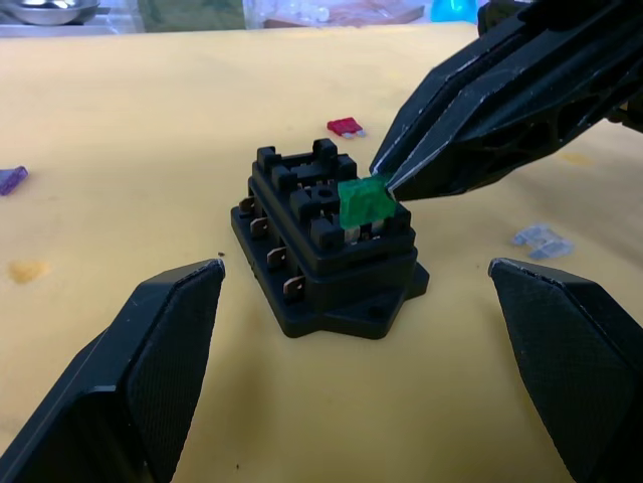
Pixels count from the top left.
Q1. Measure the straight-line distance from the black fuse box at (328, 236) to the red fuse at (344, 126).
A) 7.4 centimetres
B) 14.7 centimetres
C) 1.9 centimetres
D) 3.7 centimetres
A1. B)

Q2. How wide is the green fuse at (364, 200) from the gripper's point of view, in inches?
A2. 0.6 inches

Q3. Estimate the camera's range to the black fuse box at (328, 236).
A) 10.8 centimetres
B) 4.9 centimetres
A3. A)

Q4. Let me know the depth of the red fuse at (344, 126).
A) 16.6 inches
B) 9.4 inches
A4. B)

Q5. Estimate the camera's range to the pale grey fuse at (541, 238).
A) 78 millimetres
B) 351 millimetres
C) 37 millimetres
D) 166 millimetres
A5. D)

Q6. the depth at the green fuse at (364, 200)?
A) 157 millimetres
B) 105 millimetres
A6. B)

